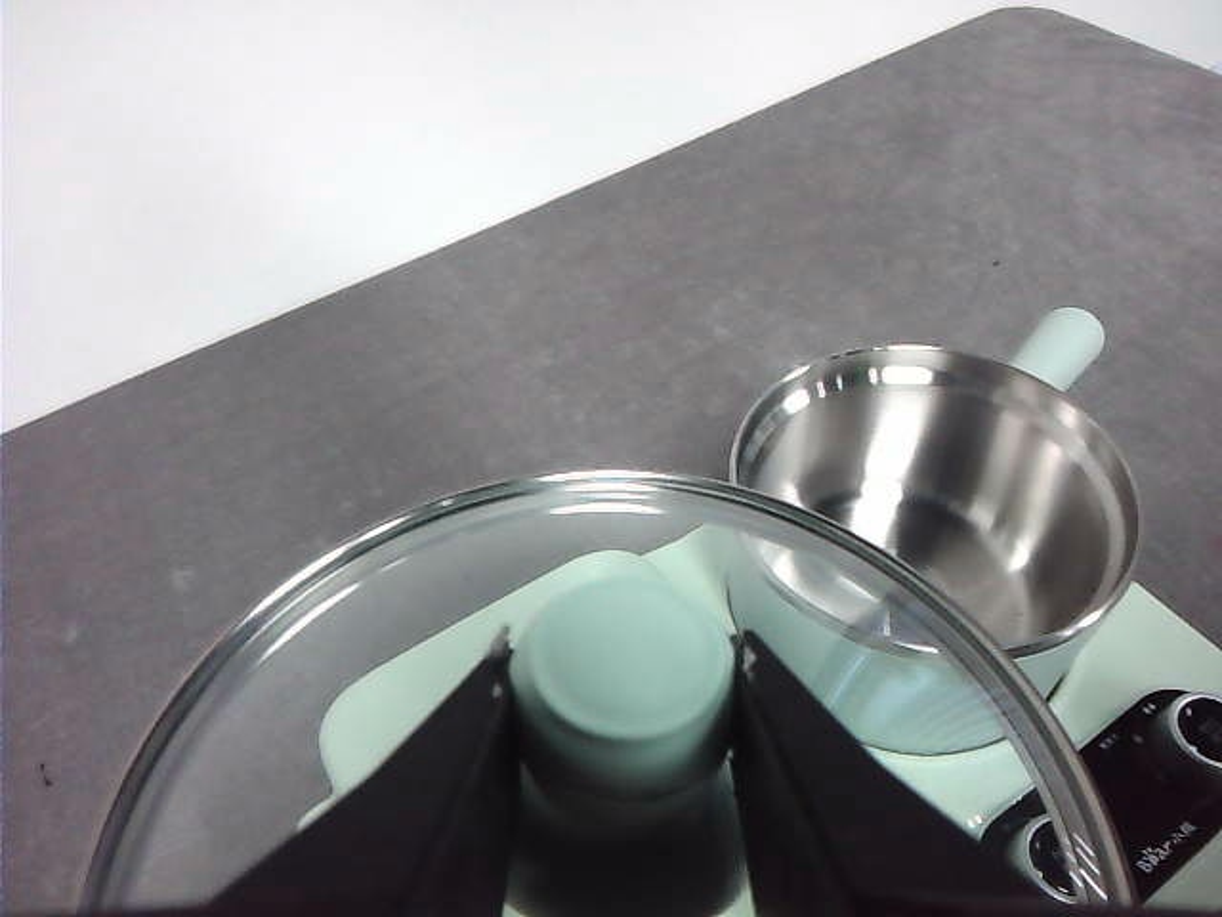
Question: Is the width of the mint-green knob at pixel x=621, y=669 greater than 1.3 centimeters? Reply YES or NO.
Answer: YES

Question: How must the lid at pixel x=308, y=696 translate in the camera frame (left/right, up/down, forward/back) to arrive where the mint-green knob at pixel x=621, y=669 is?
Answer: right 5.8 centimeters, then up 1.9 centimeters, then back 5.9 centimeters

